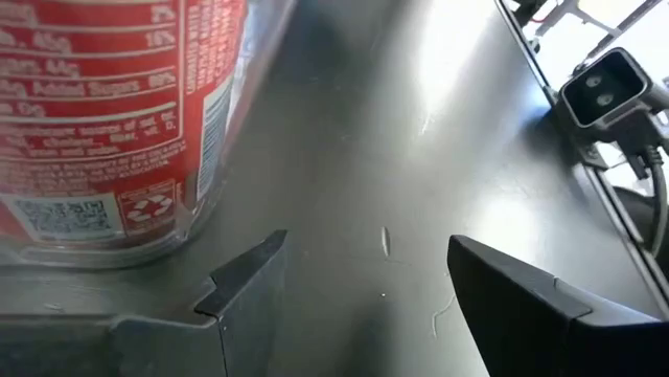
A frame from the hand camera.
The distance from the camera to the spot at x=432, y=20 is 25.9 centimetres.
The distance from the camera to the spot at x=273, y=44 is 16.9 centimetres.
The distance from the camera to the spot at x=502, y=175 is 19.1 centimetres.
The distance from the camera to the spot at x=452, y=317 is 13.0 centimetres.
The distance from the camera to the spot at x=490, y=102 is 22.9 centimetres.
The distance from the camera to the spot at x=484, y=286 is 8.3 centimetres.
